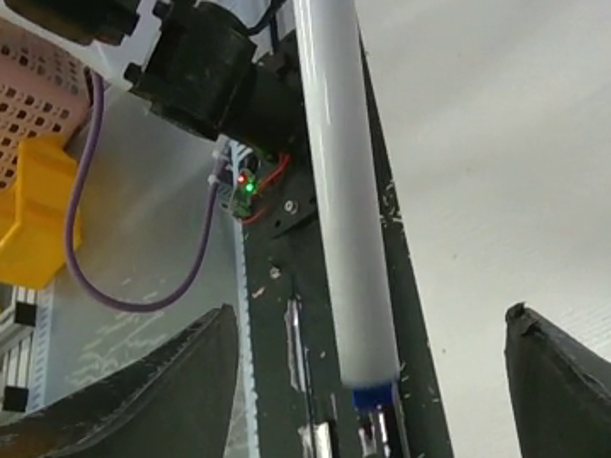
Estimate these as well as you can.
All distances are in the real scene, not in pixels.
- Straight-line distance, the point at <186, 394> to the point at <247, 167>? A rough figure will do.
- I get 20 in.
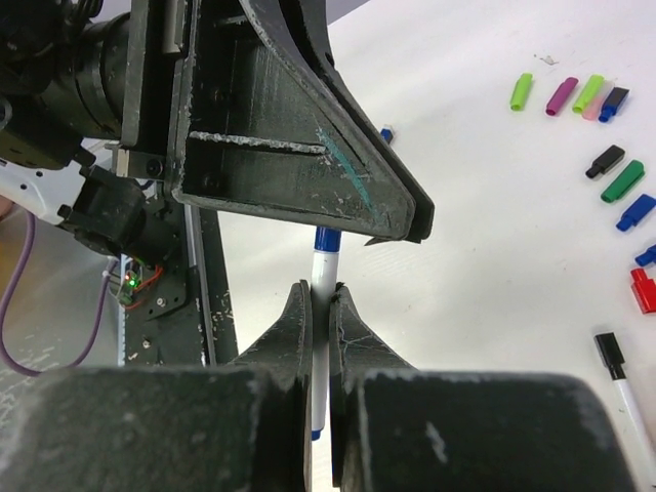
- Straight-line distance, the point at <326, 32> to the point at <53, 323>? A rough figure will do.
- I get 24 in.
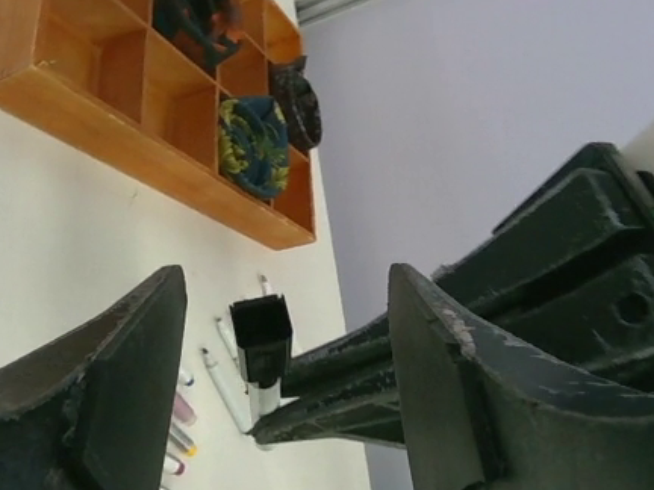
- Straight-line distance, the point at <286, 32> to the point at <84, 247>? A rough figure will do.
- I get 15 in.
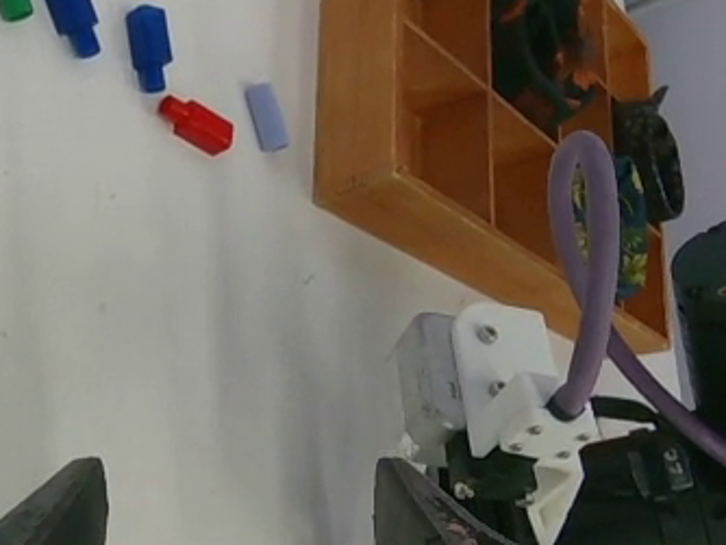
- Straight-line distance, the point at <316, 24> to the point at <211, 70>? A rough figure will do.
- I get 4 in.
